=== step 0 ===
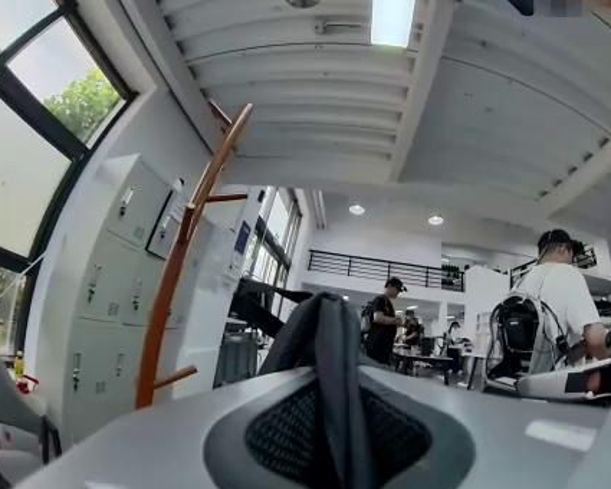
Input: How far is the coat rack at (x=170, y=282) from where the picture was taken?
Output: 0.38 m
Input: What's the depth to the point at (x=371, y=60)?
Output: 1.23 m
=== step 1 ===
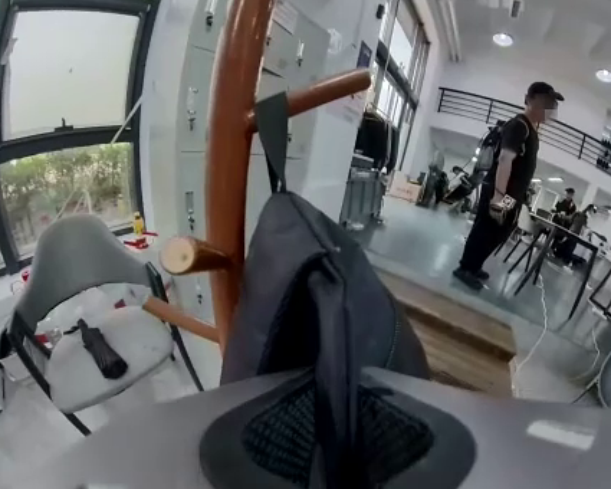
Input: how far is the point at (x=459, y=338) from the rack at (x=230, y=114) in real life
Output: 1.71 m
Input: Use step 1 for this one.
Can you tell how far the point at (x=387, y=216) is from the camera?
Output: 3.19 m
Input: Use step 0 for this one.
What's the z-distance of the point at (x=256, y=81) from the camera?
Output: 1.57 m
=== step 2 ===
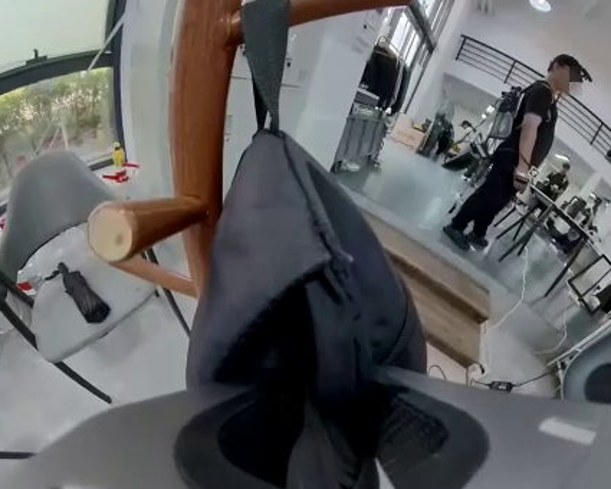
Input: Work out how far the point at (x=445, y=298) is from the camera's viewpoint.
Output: 1.35 m
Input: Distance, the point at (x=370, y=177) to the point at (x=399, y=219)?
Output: 0.74 m
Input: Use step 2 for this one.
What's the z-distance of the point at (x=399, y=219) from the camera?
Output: 1.66 m
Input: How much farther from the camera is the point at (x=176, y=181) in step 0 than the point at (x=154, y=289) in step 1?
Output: 0.68 m
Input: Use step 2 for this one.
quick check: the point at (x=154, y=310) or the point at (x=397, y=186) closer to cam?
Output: the point at (x=154, y=310)
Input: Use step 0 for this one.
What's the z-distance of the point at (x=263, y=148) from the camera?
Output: 2.35 m
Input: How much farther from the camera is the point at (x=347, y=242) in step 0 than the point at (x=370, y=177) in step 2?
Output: 4.24 m
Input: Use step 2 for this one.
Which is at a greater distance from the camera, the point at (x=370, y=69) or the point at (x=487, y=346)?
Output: the point at (x=370, y=69)
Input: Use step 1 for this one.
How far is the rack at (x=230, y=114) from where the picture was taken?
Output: 0.13 m
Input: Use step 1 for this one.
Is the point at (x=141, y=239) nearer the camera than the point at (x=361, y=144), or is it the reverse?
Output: the point at (x=141, y=239)
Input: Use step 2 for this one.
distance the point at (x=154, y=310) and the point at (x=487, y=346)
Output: 2.38 m
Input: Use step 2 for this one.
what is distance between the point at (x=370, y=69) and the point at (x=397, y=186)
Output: 1.48 m
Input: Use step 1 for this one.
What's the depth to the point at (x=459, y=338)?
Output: 1.20 m
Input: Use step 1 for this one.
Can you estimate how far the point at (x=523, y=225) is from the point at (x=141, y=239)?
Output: 3.48 m
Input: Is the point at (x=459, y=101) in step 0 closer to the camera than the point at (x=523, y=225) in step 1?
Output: yes
